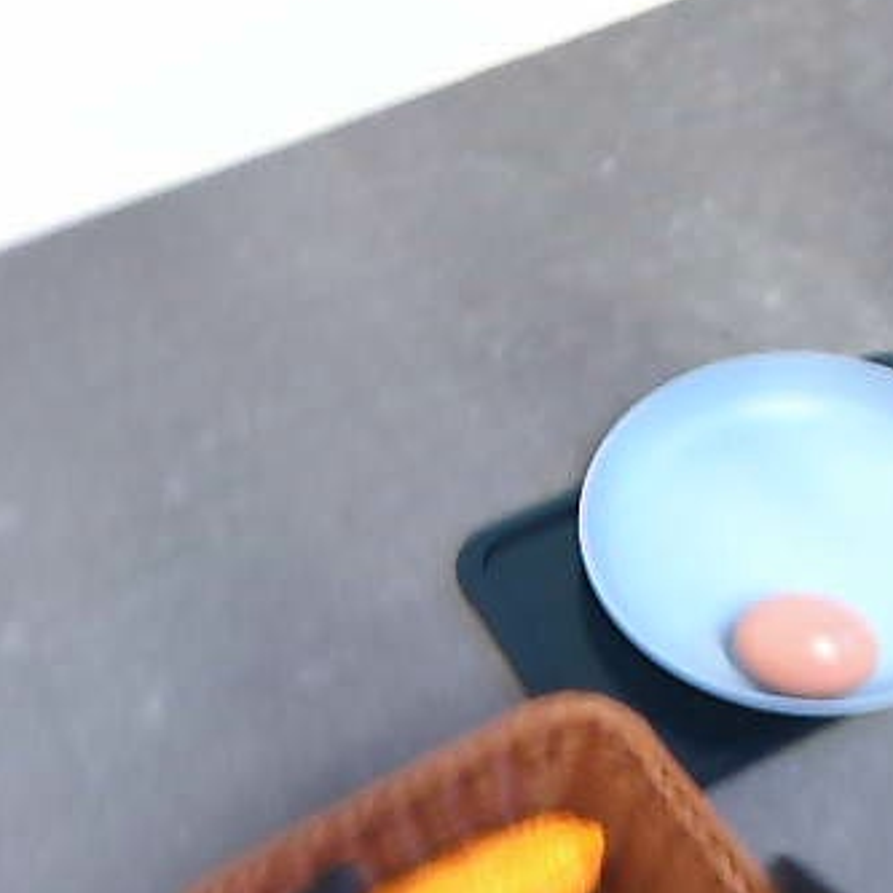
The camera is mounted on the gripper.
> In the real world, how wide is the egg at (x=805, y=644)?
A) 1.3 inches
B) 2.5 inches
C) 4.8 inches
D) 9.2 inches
B
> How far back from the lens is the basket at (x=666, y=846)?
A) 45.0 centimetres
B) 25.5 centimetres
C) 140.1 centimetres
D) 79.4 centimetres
A
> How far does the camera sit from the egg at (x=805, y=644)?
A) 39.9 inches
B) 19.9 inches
B
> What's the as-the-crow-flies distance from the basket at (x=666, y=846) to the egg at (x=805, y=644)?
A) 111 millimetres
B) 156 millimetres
A
